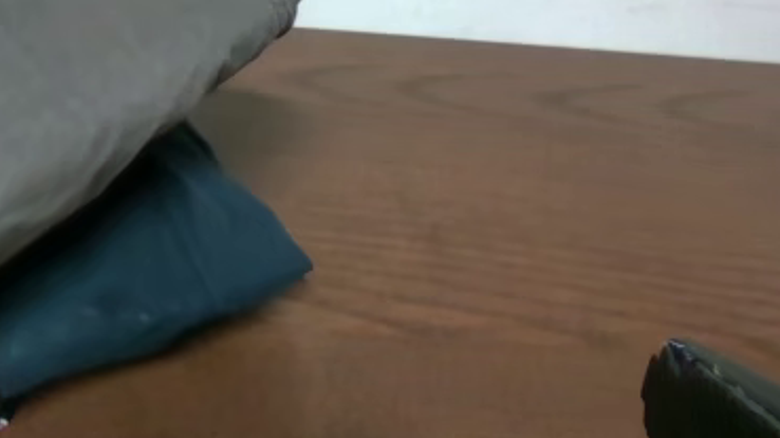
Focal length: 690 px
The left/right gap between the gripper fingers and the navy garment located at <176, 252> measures 2.4 inches to the left.
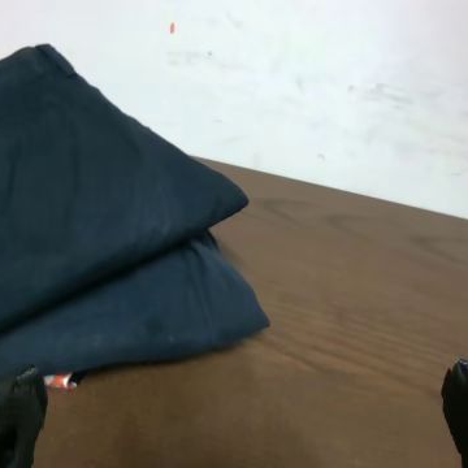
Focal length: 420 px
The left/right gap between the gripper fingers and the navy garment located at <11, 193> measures 5.3 inches to the left.
